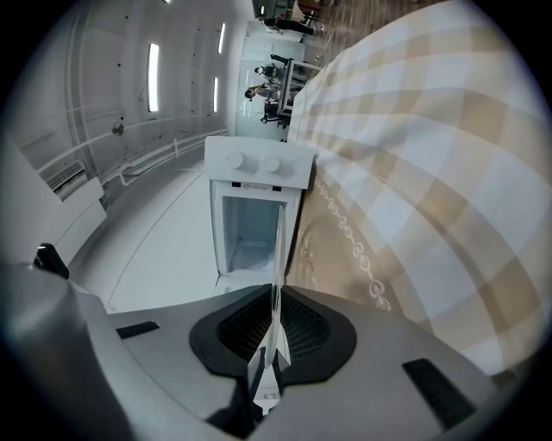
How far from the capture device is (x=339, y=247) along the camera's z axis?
0.18 m

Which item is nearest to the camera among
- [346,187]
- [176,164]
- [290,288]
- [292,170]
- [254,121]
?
[290,288]

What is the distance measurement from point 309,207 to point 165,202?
205.0 cm

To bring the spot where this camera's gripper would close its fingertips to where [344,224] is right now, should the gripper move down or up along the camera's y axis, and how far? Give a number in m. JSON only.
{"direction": "up", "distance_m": 0.052}

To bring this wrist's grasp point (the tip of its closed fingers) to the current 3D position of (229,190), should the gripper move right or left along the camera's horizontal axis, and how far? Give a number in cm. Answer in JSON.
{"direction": "left", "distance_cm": 11.2}

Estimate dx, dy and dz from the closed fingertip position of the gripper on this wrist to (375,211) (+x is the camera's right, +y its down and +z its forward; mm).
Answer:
(111, -66, 12)

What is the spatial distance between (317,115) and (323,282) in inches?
15.31

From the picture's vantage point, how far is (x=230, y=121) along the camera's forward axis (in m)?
3.89

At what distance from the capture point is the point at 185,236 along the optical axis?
1.18 m

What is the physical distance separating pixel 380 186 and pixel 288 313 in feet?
0.49

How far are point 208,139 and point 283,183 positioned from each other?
0.19 m

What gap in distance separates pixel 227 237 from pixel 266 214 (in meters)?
0.27

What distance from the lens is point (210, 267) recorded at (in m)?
0.99

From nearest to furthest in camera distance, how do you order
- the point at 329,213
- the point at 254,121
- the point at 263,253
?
1. the point at 329,213
2. the point at 263,253
3. the point at 254,121

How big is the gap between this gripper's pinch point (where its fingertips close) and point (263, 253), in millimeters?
493

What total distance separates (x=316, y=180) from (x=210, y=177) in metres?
0.24

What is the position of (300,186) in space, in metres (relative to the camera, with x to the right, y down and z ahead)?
(0.055, -0.086, 0.295)

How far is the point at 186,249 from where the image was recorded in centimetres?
107.1

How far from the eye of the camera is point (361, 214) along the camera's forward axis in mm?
141

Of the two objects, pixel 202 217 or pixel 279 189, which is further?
pixel 202 217

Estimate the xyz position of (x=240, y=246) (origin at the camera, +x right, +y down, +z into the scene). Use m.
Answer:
(-0.175, 0.111, 0.606)

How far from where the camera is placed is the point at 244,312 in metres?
0.07

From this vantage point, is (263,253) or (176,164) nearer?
(263,253)

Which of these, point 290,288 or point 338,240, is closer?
point 290,288

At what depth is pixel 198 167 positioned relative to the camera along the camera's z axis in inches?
99.68

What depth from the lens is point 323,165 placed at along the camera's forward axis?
252mm

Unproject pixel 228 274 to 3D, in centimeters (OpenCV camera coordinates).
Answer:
(-17.3, 18.1, 43.1)
